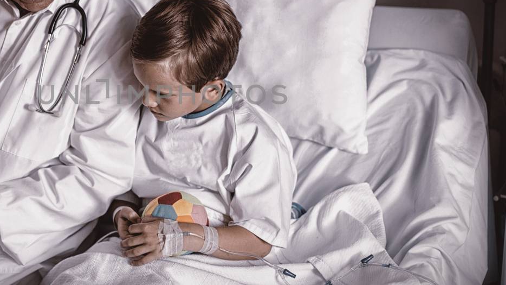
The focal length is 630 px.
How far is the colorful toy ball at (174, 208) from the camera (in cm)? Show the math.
Opposite edges: (141, 213), (209, 221)
Actual size ≈ 14.9 cm
Apparent size = sqrt((209 - 141)^2 + (221 - 213)^2) = 68 px
Depth = focal length * actual size / apparent size = 630 * 14.9 / 68 = 138.0 cm
